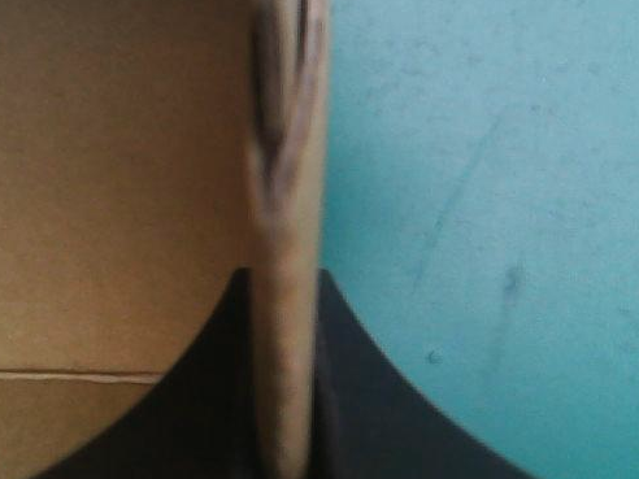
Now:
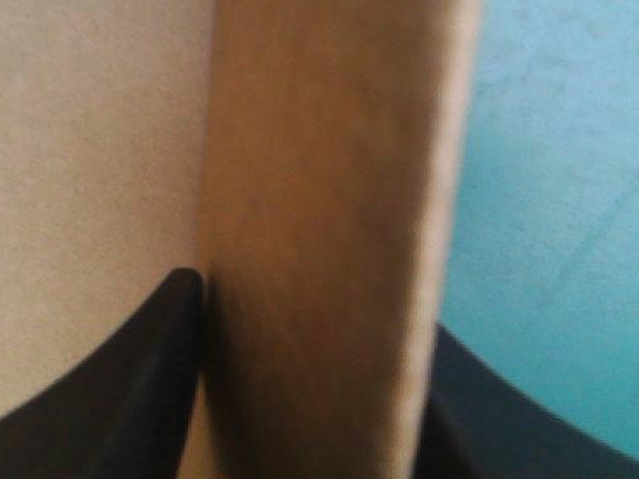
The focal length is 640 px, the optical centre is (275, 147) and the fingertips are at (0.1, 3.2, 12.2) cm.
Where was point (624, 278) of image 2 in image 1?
[481, 222]
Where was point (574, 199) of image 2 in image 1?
[440, 166]
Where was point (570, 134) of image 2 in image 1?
[431, 120]
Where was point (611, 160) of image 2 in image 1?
[459, 136]
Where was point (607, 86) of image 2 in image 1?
[450, 86]
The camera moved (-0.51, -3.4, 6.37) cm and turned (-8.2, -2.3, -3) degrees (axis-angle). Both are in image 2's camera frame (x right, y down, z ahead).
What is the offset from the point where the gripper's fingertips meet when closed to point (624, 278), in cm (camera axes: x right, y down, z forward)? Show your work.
Match in image 1: (481, 222)
Lens distortion: small
Corrected for the turn = (481, 222) rotated by (8.2, 2.3, 3) degrees = (506, 142)
Shift in y = 142 − 278 = -136 px
Pixels from centre = 142 − 147 = -5 px
Depth = (focal length × move down − pixels from centre × move ahead) / shift = (640 × (-3.4) − (-5) × 6.37) / (-136) = (-2176 − (-31.85)) / (-136) = -2144.15 / (-136) = 15.8 cm
Right of the camera = (x − centre x) × depth / focal length = (624 − 275) × 15.8 / 640 = 8.6 cm
Down from the camera = (y − centre y) × depth / focal length = (278 − 147) × 15.8 / 640 = 3.2 cm
Offset = (right, down, depth) − fingertips = (8.6, 3.2, 15.8) − (0.1, 3.2, 12.2) = (8.5, 0.0, 3.6) cm
Would the fingertips close on that exact spot? no
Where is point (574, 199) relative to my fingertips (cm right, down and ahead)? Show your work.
Match in image 1: (440, 166)
Lens distortion: small
Corrected for the turn = (440, 166) rotated by (8.2, 2.3, 3) degrees = (470, 83)
Shift in y = 83 − 199 = -116 px
Pixels from centre = 83 − 147 = -64 px
Depth = (focal length × move down − pixels from centre × move ahead) / shift = (640 × (-3.4) − (-64) × 6.37) / (-116) = (-2176 − (-407.68)) / (-116) = -1768.32 / (-116) = 15.2 cm
Right of the camera = (x − centre x) × depth / focal length = (574 − 275) × 15.2 / 640 = 7.1 cm
Down from the camera = (y − centre y) × depth / focal length = (199 − 147) × 15.2 / 640 = 1.2 cm
Offset = (right, down, depth) − fingertips = (7.1, 1.2, 15.2) − (0.1, 3.2, 12.2) = (7.0, -2.0, 3.0) cm
Would the fingertips close on that exact spot? no
